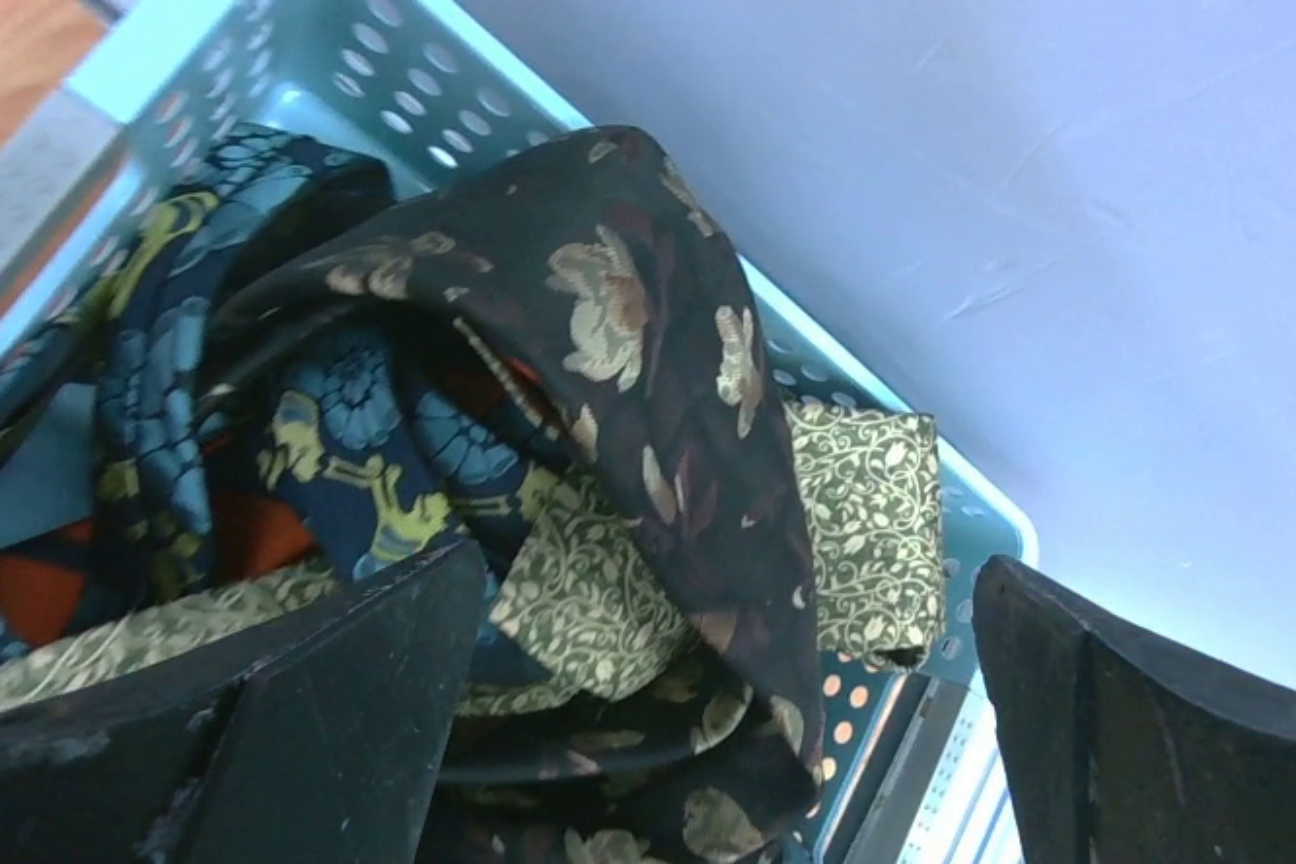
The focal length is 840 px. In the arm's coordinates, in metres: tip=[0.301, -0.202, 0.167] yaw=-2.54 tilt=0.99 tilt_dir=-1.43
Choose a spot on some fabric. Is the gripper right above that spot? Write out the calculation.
Fabric: at (164, 631)
Spot straight below the gripper: (641, 544)
Error right in the image ~ -0.085 m
Error up in the image ~ -0.016 m
Image right, in the arm's axes = (cos(yaw), sin(yaw)) = (cos(-2.54), sin(-2.54)) = (-0.824, -0.566)
Image up, in the arm's axes = (-sin(yaw), cos(yaw)) = (0.566, -0.824)
Move = error right * image right + error up * image up = -0.085 * (-0.824, -0.566) + (-0.016) * (0.566, -0.824) = (0.061, 0.061) m
Target = tip + move = (0.301, -0.202) + (0.061, 0.061) = (0.362, -0.141) m
Distance to move = sqrt(0.061**2 + 0.061**2) = 0.086 m
Lined up (within 0.02 m)? 0.086 >= 0.02, so no
